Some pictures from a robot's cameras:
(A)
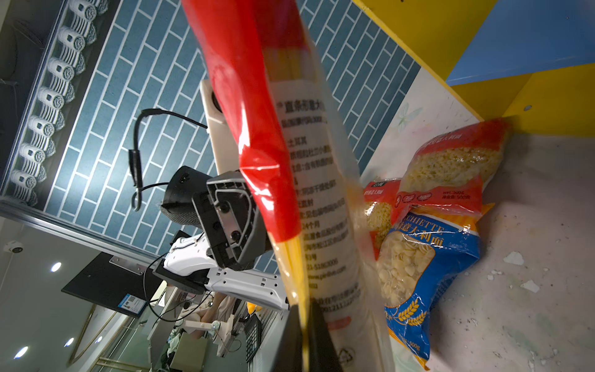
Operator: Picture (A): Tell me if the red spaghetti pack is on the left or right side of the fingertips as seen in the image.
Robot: right
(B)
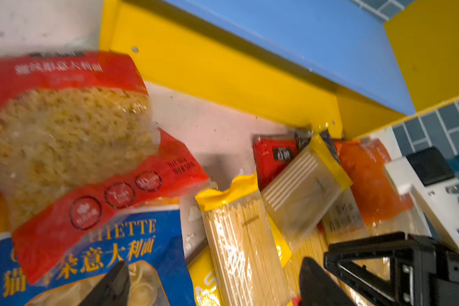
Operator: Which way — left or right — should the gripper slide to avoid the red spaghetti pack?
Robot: right
